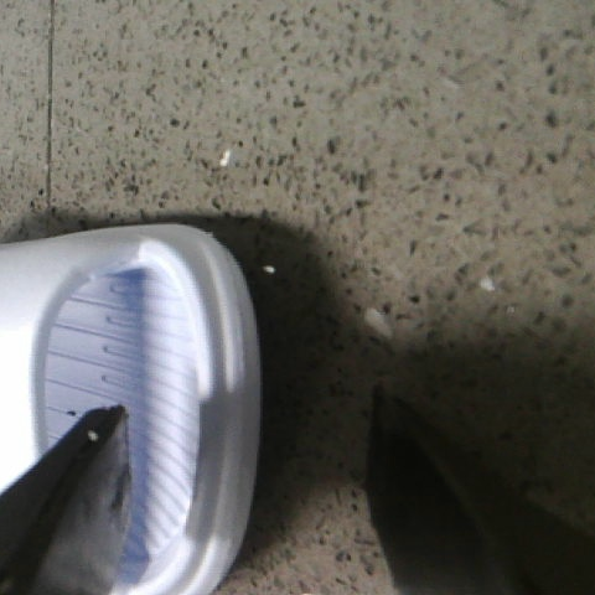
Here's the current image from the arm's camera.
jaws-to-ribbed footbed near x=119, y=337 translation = 31 mm left / 6 mm up / 37 mm forward
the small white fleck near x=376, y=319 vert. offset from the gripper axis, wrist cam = 18 mm up
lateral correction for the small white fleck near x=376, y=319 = Right
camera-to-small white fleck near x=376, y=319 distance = 131 mm
